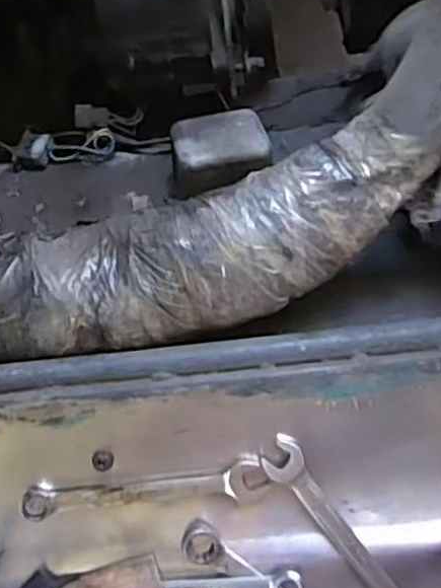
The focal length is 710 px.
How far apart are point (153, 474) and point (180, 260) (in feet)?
0.426

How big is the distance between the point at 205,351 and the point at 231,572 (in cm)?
13.1

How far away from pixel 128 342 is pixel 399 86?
21.0 centimetres

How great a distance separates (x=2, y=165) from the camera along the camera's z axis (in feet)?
1.957

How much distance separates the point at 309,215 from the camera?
1.323ft

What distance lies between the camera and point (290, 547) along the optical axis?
1.444ft

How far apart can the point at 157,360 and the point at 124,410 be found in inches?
1.40

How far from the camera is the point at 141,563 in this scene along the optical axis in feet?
1.404

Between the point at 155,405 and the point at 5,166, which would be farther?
the point at 5,166

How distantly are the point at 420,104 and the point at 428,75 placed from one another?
0.051 feet

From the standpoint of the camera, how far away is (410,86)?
0.391m

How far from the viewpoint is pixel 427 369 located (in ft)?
1.378

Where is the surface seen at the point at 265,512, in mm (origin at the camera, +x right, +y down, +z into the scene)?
(26, 131, 432)

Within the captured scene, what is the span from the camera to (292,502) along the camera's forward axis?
16.81 inches

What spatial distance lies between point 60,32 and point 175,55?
12.38 inches

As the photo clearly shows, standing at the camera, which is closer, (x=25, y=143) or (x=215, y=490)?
(x=215, y=490)

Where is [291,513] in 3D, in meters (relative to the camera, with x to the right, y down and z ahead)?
(0.042, 0.130, 0.428)

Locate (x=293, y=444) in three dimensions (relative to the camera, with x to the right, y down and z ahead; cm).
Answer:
(4.3, 8.9, 42.6)

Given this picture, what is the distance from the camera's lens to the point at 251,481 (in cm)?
43.1

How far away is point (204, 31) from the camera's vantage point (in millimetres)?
606
